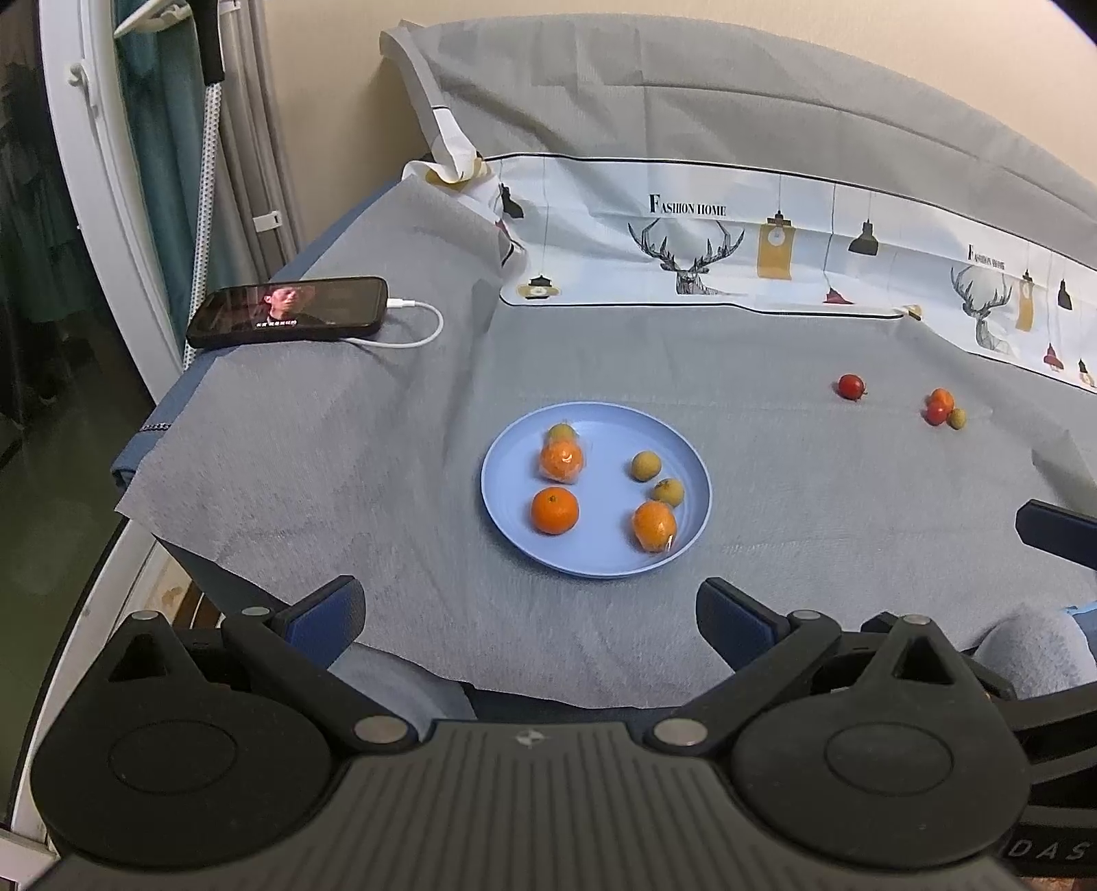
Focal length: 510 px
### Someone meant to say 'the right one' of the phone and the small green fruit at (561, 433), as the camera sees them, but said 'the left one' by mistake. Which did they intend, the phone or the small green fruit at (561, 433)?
the small green fruit

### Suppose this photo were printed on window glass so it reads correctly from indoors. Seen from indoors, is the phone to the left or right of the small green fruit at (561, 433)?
left

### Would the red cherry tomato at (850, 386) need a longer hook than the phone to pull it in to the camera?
yes

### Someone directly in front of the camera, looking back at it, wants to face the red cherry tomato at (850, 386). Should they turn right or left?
left

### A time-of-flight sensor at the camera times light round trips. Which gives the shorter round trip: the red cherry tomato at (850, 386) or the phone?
the phone

